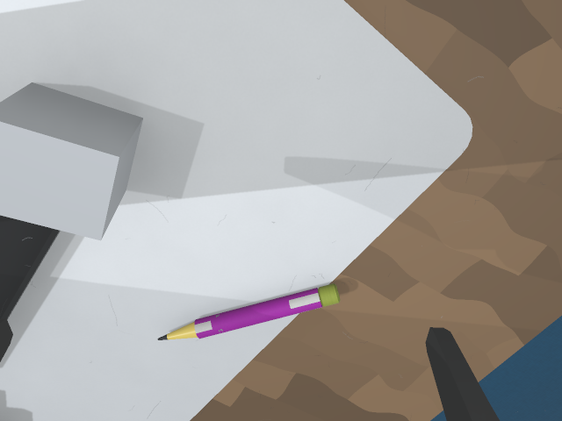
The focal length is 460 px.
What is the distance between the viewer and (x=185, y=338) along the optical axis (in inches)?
9.11

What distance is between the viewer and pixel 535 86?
0.177 meters

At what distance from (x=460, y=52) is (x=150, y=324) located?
0.183 m

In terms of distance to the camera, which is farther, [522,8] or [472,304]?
[472,304]

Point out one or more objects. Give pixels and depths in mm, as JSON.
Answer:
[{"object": "block", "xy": [64, 160], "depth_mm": 140}, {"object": "pen", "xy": [257, 313], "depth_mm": 215}]

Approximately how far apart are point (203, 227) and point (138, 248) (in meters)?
0.031

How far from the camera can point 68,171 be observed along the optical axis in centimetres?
14.2

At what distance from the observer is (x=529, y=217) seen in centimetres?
20.7

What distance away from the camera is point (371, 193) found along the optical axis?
0.196 metres

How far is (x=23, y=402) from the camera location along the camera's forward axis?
0.247 meters

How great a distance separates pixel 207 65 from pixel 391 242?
0.367 feet

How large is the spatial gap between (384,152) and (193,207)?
83 millimetres

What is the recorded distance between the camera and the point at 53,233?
18.2 centimetres

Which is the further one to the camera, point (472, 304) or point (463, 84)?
point (472, 304)

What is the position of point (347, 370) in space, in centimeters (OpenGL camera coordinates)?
(3.7, -8.9, -25.2)

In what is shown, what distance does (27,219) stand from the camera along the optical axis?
15.0 centimetres

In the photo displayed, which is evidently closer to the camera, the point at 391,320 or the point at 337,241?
the point at 337,241

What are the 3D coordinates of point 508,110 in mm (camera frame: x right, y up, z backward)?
(91, 40, -181)
